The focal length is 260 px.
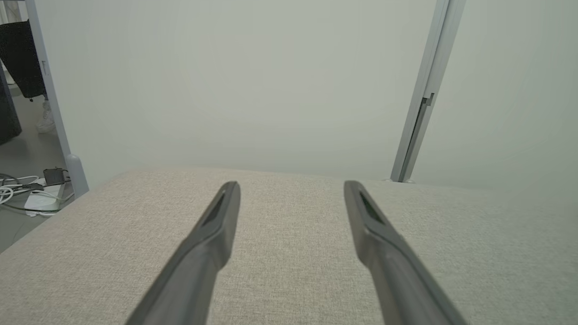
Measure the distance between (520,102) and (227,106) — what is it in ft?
2.483

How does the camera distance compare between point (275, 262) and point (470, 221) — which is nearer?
point (275, 262)

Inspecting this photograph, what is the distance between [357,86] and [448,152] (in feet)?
1.093

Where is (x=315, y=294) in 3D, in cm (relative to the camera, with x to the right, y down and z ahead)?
(2.5, 12.3, 24.8)

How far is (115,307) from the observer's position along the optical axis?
22.8cm

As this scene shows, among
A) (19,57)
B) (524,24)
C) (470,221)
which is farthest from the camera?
(19,57)

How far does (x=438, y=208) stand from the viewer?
39.3 cm

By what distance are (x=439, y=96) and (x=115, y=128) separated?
82.7 cm

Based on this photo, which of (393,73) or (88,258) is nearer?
(88,258)

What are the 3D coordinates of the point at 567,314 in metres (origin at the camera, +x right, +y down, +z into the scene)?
(0.270, 0.148, 0.237)

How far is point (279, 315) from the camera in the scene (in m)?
0.228

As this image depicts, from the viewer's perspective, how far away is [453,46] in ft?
1.950

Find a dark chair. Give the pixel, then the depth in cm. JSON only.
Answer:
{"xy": [17, 57], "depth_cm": 121.9}

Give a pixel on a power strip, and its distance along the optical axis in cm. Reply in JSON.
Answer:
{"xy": [45, 200], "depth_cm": 97.1}

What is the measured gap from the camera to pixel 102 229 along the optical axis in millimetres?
323

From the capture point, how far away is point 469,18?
0.562m

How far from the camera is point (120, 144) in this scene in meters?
0.688

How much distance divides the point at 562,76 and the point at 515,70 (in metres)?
0.133

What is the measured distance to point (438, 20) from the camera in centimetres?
56.4
